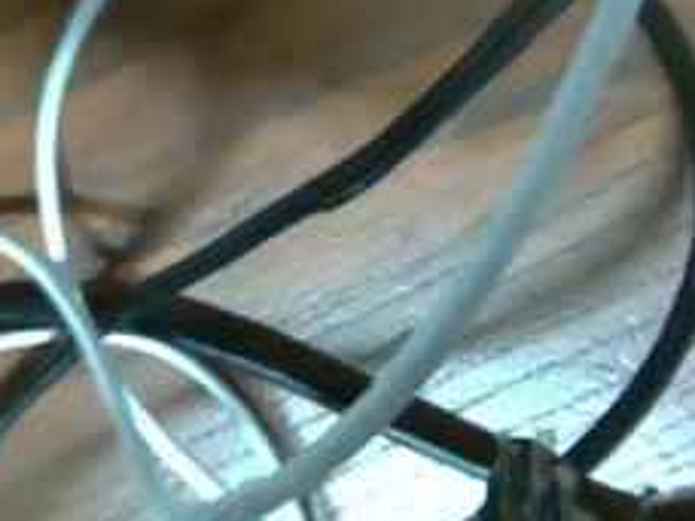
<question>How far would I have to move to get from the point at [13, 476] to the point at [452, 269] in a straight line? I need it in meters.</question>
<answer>0.089 metres</answer>
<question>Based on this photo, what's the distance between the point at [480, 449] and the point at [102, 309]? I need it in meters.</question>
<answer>0.069 metres</answer>
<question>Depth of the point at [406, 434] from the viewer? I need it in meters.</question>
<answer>0.177 metres</answer>
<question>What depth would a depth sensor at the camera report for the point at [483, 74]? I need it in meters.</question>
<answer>0.165 metres</answer>
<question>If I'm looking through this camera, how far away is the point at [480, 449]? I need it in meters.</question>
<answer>0.177 metres</answer>
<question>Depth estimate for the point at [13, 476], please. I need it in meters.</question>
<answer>0.180 metres</answer>
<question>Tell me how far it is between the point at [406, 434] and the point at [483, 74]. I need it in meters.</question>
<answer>0.062 metres</answer>
